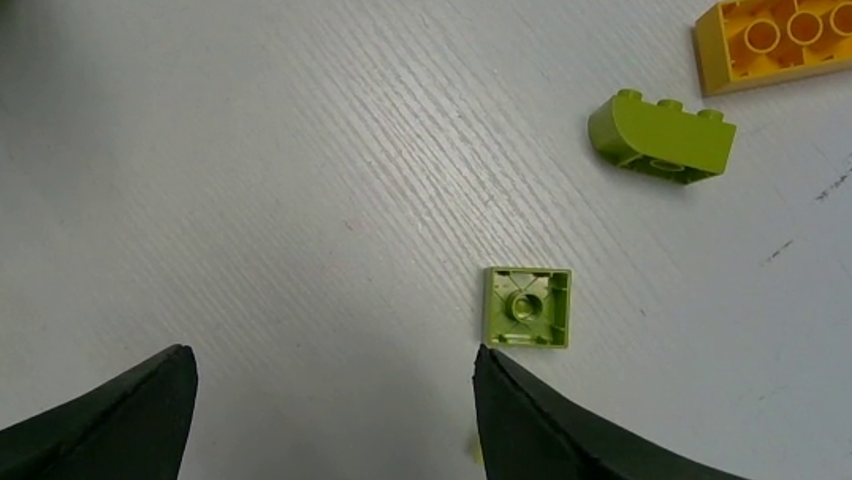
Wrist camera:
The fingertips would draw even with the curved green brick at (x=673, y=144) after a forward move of 11.0 centimeters.
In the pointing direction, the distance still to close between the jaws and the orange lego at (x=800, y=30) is 15.2 centimeters.
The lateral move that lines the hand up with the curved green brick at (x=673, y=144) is 12.4 centimeters to the right.
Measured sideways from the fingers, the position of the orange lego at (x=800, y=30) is 17.9 centimeters to the right.
